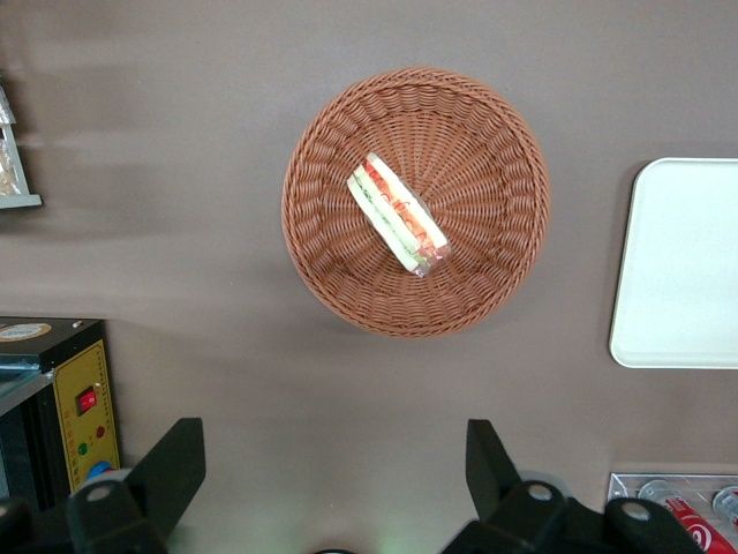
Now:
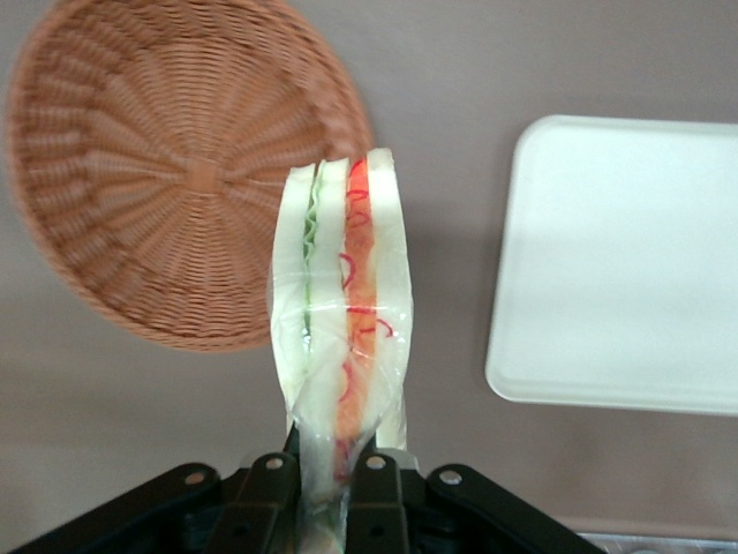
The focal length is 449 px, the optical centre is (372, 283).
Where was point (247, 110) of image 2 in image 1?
[445, 160]
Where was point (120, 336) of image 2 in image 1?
[326, 333]
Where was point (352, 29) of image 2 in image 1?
[518, 102]
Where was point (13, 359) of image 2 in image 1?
[238, 355]
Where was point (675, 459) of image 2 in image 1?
out of view
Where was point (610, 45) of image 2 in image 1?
[700, 107]
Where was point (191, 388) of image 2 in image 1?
[378, 372]
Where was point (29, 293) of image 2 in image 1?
[258, 302]
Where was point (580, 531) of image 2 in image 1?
[681, 475]
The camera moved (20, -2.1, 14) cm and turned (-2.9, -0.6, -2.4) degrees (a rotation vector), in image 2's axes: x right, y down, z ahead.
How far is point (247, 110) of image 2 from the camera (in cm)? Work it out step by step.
Same point in image 1: (445, 160)
Lens distortion: small
With the camera's turn undone = (445, 160) rotated by (2.9, 0.6, 2.4) degrees = (457, 138)
Shift in x = 457 - 247 = 210 px
Pixels from centre = 457 - 372 = 85 px
Depth = (focal length × move right - pixels from centre × move ahead) / shift = (449 × 20 - 85 × 14) / 210 = (8980 - 1190) / 210 = 7790 / 210 = 37.1 cm
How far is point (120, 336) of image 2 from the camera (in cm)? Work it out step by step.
Same point in image 1: (326, 333)
Lens distortion: small
With the camera's turn undone = (326, 333) rotated by (2.9, 0.6, 2.4) degrees = (329, 308)
Shift in x = 329 - 120 = 209 px
Pixels from centre = 329 - 372 = -43 px
Depth = (focal length × move right - pixels from centre × move ahead) / shift = (449 × 20 - (-43) × 14) / 209 = (8980 - (-602)) / 209 = 9582 / 209 = 45.8 cm
